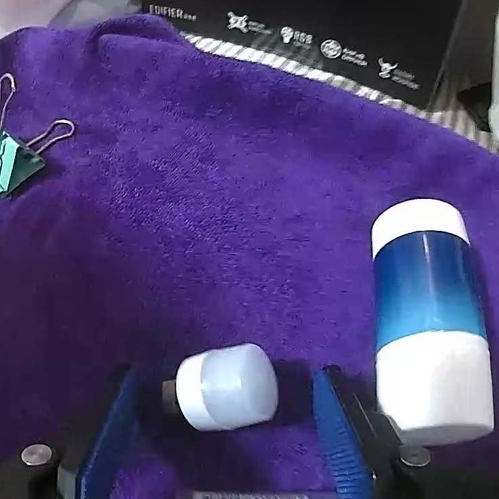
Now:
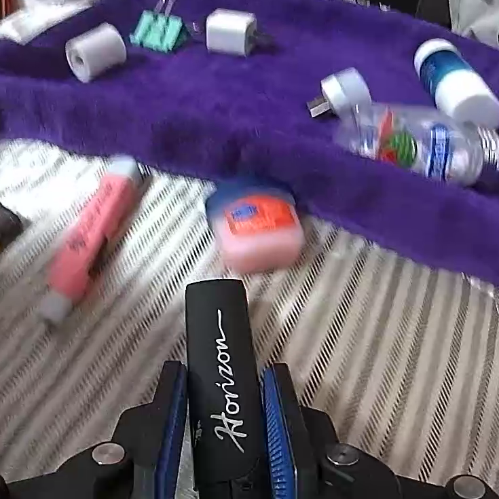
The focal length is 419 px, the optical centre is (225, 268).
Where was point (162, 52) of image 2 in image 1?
out of view
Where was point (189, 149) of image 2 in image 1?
out of view
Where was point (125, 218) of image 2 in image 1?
out of view
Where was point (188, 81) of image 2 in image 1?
[6, 284]
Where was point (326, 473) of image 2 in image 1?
on the gripper
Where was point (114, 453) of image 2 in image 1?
on the gripper
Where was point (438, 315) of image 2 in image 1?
out of view
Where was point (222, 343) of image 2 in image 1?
out of view
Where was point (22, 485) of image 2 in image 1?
on the gripper
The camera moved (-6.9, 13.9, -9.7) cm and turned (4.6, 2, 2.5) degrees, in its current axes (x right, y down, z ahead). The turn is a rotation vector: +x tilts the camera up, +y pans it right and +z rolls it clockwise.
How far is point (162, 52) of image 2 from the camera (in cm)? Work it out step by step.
Match in image 1: out of view, so can't triangulate
Estimated depth ~ 26.9 cm
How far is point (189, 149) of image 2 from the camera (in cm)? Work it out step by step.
Match in image 1: out of view, so can't triangulate
Estimated depth ~ 17.5 cm
